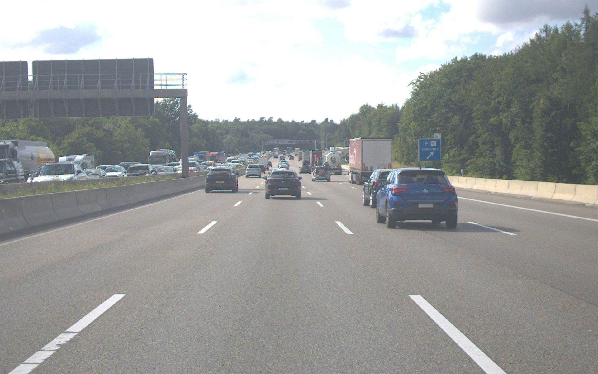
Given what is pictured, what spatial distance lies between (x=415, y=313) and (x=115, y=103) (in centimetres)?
7041

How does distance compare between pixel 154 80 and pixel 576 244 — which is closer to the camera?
pixel 576 244

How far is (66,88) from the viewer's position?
257 feet

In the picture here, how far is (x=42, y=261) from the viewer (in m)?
17.2

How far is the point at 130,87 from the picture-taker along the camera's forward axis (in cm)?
7839

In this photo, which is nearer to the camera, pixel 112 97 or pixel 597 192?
pixel 597 192

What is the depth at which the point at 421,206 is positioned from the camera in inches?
995

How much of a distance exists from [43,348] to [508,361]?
386cm

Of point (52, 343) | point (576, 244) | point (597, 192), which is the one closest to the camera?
point (52, 343)

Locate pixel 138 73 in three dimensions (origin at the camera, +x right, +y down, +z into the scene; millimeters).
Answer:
(-11867, -8144, 79755)

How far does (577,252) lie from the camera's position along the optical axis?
19.4m

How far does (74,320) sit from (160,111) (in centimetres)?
6999

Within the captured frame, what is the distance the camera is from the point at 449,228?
26757 millimetres

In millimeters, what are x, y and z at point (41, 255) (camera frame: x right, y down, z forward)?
(-4379, 1229, 18327)

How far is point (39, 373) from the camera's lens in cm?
797

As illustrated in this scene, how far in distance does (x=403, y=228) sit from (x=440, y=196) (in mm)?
1364

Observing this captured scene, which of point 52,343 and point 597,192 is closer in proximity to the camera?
point 52,343

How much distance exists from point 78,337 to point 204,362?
69.9 inches

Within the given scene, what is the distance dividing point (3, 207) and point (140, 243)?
14.1ft

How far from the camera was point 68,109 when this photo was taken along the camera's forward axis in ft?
262

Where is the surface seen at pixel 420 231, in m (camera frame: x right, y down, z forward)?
(2.95, 1.14, 25.44)

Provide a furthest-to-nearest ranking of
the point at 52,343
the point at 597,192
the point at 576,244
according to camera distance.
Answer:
the point at 597,192, the point at 576,244, the point at 52,343

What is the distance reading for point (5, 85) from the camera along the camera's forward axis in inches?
3085
